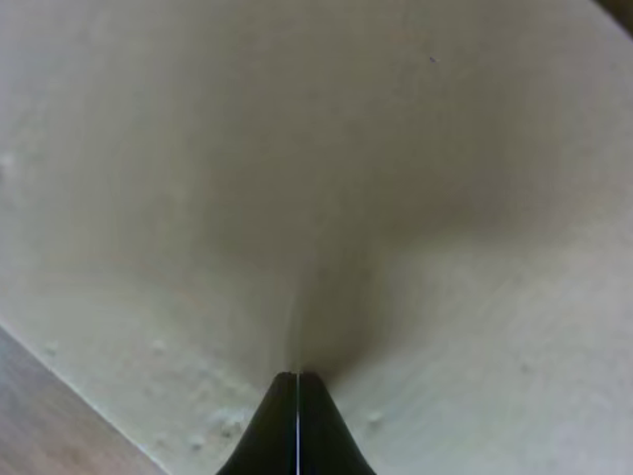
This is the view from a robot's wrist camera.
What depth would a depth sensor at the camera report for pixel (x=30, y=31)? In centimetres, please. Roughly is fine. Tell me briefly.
About 9 cm from the camera.
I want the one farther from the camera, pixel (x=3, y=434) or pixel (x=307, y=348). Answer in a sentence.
That's pixel (x=3, y=434).
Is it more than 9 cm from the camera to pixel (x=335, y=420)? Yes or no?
no
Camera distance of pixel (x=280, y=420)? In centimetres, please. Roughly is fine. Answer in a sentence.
It's about 7 cm away.
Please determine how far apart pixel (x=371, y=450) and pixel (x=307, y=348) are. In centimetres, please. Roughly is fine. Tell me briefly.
3 cm or so.
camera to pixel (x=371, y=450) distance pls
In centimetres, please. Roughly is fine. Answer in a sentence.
The camera is 10 cm from pixel (x=371, y=450).
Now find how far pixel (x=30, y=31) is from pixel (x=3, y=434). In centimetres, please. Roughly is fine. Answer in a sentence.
My estimate is 28 cm.
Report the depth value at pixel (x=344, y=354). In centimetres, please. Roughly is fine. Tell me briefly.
Somewhere near 9 cm.
